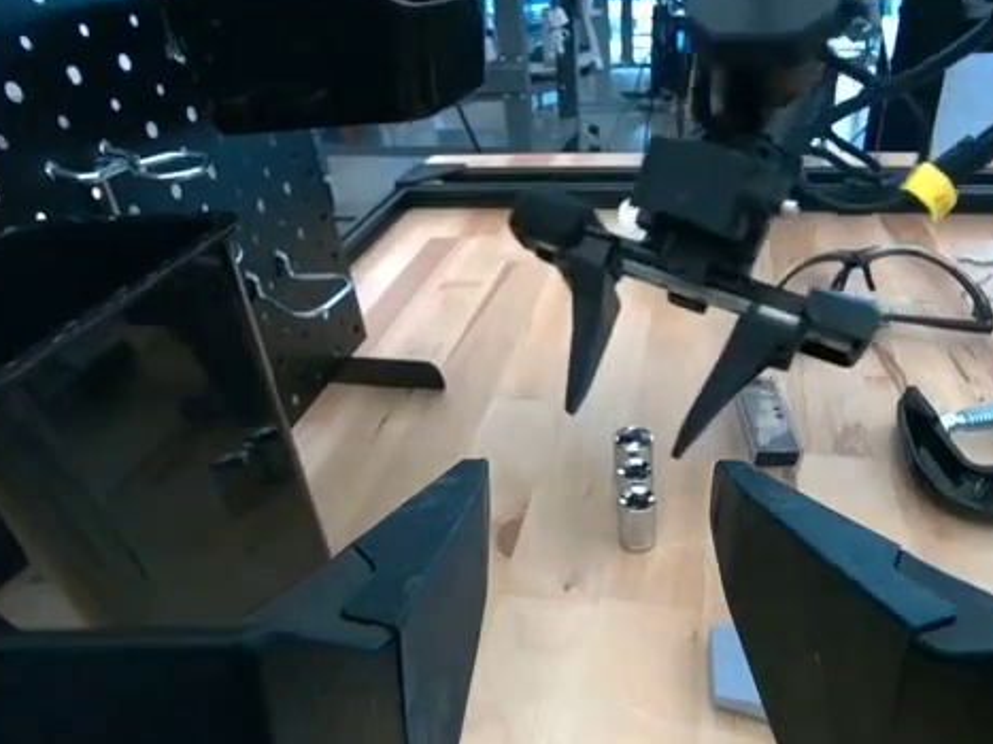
Say the move that gets the fingers lined up with the peg board at x=22, y=71. Report lengths in mm. Use a full sentence.
Answer: The in-plane displacement between the gripper axis and the peg board at x=22, y=71 amounts to 187 mm left and 73 mm up.
How far ahead along the tool axis is the peg board at x=22, y=71 from the TCP in mm? Use a full sentence.
Answer: To be level with the peg board at x=22, y=71, the gripper must still advance 149 mm.
